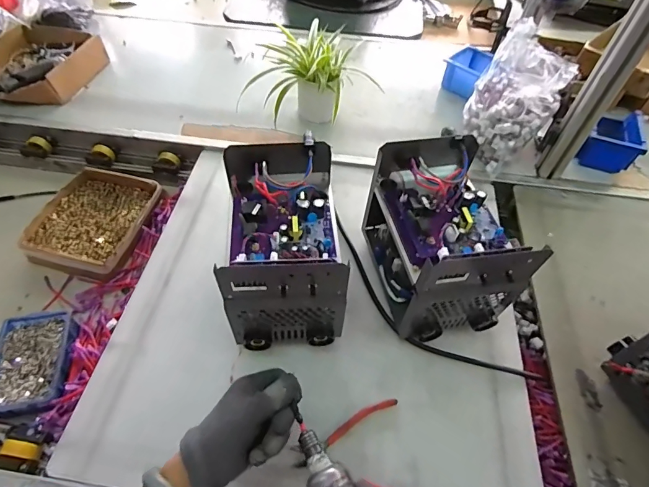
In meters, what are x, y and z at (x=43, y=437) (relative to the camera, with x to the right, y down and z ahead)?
(-0.377, 0.260, 0.532)

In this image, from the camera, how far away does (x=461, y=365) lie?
0.568 meters

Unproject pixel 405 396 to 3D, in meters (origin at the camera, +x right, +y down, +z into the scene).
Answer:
(0.107, 0.204, 0.535)

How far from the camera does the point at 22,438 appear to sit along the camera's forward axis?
0.523 meters

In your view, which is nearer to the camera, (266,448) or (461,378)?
(266,448)

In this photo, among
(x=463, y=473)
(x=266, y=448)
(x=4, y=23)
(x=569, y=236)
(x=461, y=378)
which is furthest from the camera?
(x=4, y=23)

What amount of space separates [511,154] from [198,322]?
26.52 inches

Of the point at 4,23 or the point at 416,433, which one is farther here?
the point at 4,23

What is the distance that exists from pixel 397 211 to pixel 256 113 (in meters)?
0.451

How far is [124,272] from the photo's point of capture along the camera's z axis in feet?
2.445

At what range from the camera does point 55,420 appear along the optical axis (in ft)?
1.828

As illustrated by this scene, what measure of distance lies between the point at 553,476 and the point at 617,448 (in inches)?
3.37

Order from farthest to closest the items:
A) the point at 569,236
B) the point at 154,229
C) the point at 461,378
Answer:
1. the point at 154,229
2. the point at 569,236
3. the point at 461,378

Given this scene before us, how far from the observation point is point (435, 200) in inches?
22.08

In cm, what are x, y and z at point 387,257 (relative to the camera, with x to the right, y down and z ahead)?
(9.7, 2.1, 61.4)

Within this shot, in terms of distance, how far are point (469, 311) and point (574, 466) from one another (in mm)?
221

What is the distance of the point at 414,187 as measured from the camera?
0.581 meters

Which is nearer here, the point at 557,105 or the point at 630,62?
the point at 630,62

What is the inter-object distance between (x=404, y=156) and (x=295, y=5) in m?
0.991

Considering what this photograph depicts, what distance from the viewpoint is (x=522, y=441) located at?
52.2 centimetres

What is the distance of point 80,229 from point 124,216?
0.276 ft

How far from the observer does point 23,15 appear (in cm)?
110.2

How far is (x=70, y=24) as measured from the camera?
110.9cm
